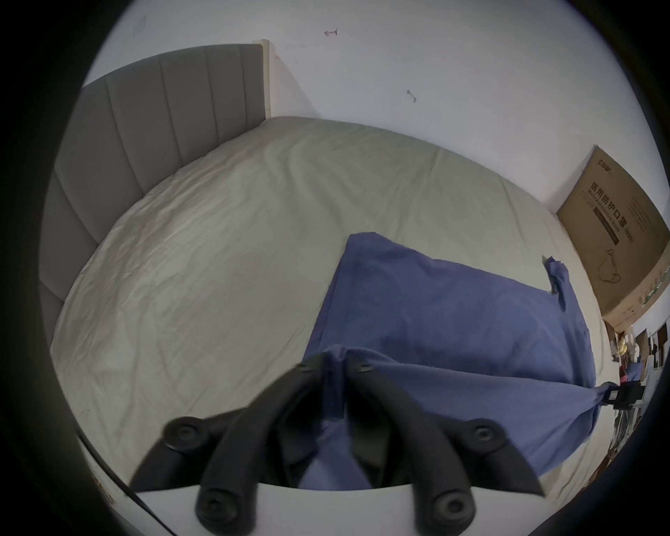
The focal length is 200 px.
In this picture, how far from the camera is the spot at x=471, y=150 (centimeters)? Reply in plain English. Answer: In camera coordinates, the spot at x=471, y=150 has a depth of 58.4 centimetres.
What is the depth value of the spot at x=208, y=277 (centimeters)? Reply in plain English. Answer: From where the picture was taken, the spot at x=208, y=277 is about 20.7 centimetres away.
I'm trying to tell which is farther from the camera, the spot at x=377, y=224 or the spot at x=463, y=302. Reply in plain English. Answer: From the camera's viewpoint, the farther of the spot at x=377, y=224 and the spot at x=463, y=302 is the spot at x=377, y=224.
